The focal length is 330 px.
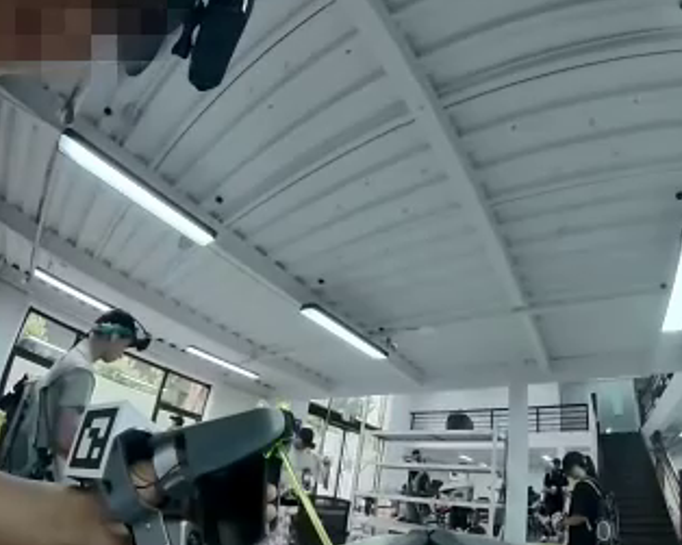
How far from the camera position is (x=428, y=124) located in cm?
159.8

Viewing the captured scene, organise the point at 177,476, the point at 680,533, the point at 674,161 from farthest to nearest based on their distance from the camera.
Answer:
the point at 680,533 → the point at 674,161 → the point at 177,476

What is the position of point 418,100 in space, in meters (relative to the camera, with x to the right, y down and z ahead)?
(0.323, -0.821, 1.523)

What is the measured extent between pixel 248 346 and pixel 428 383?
2.68 m

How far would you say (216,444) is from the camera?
22.2 centimetres

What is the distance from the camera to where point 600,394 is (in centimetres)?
483.1

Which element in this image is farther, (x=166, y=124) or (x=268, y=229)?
(x=268, y=229)

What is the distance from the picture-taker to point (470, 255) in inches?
98.16

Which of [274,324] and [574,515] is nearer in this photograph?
[574,515]

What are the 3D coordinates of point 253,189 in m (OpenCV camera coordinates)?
(-0.644, -0.608, 2.529)

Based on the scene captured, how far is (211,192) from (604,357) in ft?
14.57

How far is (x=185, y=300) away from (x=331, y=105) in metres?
3.16

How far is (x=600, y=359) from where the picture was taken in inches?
121.43

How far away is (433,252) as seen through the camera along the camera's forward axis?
2.60 m

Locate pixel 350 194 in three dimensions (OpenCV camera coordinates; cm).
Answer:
(5.8, -54.0, 235.7)

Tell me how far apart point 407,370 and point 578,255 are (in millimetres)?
2777

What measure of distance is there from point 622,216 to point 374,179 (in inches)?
66.00

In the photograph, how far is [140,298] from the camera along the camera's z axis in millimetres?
3968

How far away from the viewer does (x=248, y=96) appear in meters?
1.95

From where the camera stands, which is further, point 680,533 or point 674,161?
point 680,533

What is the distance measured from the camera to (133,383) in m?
5.11

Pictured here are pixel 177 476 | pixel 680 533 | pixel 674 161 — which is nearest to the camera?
pixel 177 476

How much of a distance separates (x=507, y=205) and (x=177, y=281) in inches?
135.22
